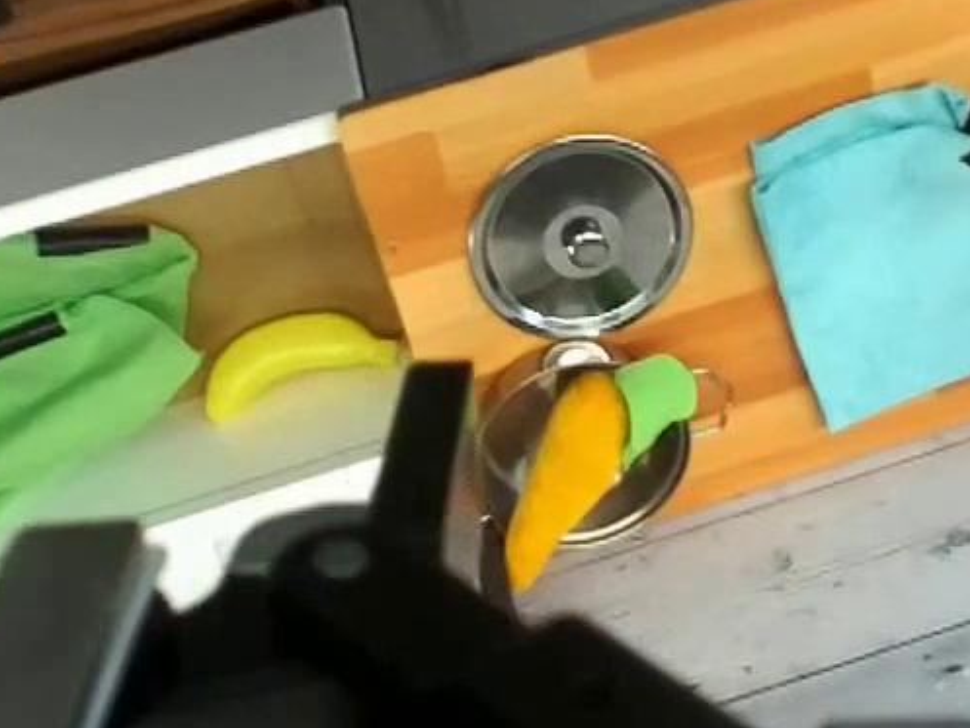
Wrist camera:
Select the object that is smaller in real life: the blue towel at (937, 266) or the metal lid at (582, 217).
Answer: The metal lid
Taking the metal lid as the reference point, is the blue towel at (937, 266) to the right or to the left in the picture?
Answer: Right
